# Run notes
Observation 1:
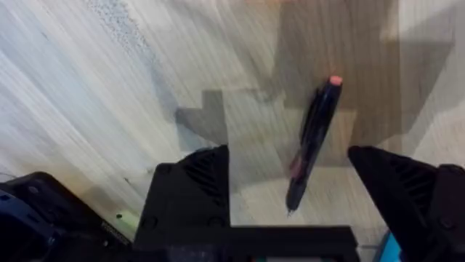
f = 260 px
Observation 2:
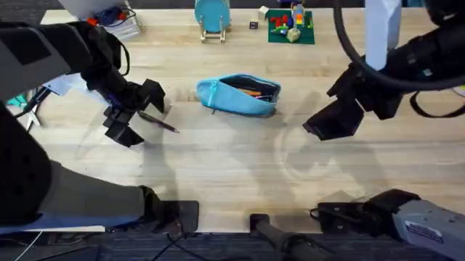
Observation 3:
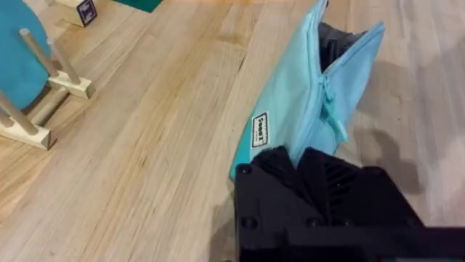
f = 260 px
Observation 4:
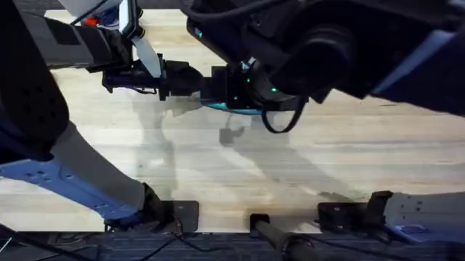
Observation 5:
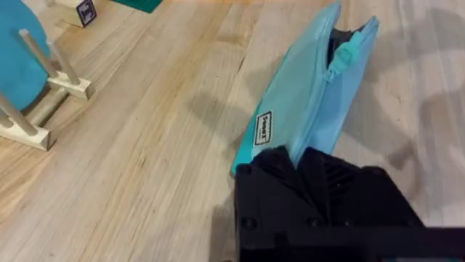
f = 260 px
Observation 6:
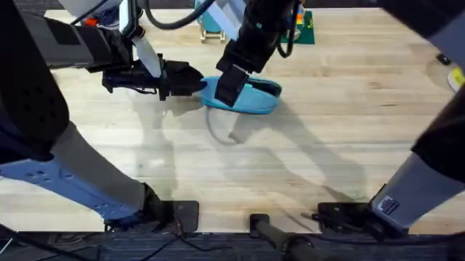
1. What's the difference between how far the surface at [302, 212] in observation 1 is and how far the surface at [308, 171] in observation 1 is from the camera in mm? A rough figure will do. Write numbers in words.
Forty-two millimetres.
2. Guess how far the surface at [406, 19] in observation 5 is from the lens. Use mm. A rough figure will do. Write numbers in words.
Four hundred forty-four millimetres.
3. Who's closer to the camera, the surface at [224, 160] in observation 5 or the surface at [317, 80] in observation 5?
The surface at [317, 80] in observation 5.
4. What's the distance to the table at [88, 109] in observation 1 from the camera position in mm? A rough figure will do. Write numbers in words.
One hundred ninety-four millimetres.
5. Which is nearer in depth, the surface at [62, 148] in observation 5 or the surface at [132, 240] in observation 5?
The surface at [132, 240] in observation 5.
